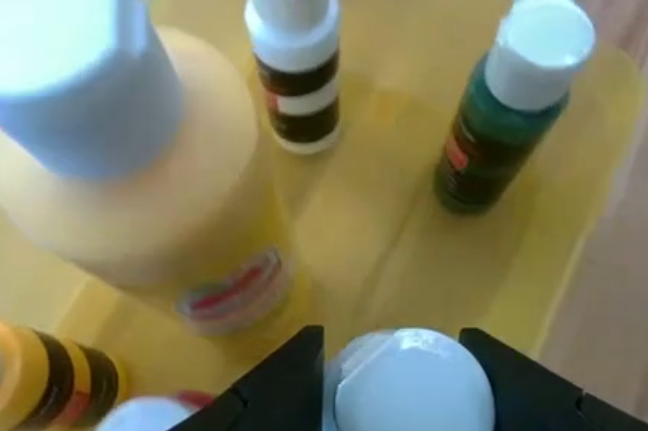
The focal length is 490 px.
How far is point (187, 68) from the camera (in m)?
0.09
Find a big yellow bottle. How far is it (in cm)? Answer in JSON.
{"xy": [130, 171], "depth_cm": 7.8}
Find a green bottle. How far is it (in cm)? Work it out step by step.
Location: (517, 89)
Edge pixels: (468, 84), (550, 125)
Size in the image = sqrt((550 - 468)^2 + (125 - 84)^2) = 92 px
Physical size ≈ 3.0 cm
Distance from the camera = focal length * physical size / size in the image = 490 * 3.0 / 92 = 16.0 cm
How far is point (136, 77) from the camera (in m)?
0.07
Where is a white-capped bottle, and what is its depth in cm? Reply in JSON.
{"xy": [293, 24], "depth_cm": 16.1}
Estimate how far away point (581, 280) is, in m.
0.22
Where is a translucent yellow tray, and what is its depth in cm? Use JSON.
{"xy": [411, 265], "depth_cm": 22.4}
